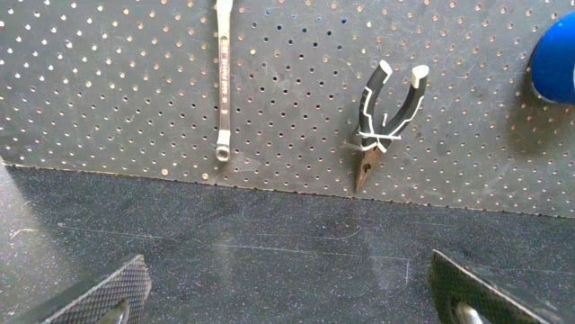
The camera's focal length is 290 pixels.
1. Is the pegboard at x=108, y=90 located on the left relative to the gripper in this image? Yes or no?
Yes.
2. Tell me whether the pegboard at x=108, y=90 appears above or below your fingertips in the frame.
Above.
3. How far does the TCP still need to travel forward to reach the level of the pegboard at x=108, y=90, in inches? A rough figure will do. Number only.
10
